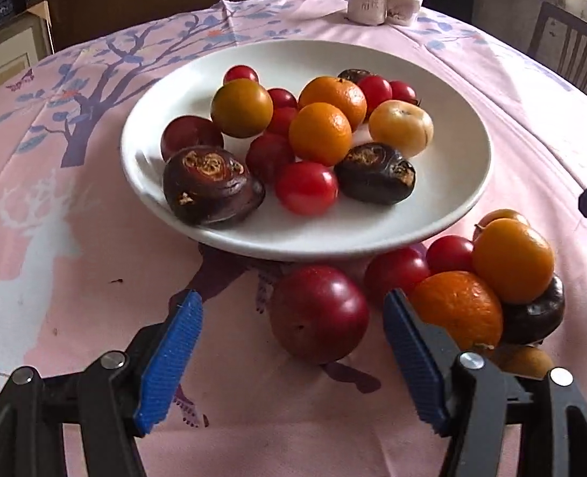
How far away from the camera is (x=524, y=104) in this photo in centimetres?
28.7

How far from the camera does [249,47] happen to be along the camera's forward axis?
279mm

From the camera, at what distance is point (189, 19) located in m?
0.446

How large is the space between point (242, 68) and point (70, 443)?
0.911 feet

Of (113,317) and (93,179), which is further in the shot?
(93,179)

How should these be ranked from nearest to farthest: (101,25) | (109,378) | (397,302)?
(109,378)
(397,302)
(101,25)

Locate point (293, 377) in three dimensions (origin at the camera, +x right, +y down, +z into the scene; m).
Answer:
(0.000, 0.061, 0.135)

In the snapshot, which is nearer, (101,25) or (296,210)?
(296,210)

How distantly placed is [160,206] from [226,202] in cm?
3.7

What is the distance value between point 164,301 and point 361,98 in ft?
0.574

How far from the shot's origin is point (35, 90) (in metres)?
0.339

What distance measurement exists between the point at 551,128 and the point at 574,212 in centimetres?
13.5

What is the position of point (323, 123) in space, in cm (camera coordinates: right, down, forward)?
(1.6, -6.2, 17.1)

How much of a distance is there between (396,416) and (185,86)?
0.272 m

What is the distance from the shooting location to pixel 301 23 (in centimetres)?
42.9

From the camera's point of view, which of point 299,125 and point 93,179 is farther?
point 93,179

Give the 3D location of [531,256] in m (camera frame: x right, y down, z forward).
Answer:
(0.098, 0.009, 0.111)

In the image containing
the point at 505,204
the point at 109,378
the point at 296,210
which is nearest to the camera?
the point at 109,378

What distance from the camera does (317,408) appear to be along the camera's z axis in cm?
12.7

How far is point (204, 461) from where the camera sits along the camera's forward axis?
11.1cm

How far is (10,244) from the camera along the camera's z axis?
6.69 inches

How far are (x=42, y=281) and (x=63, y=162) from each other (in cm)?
12.2

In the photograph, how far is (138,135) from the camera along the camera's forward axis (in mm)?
196
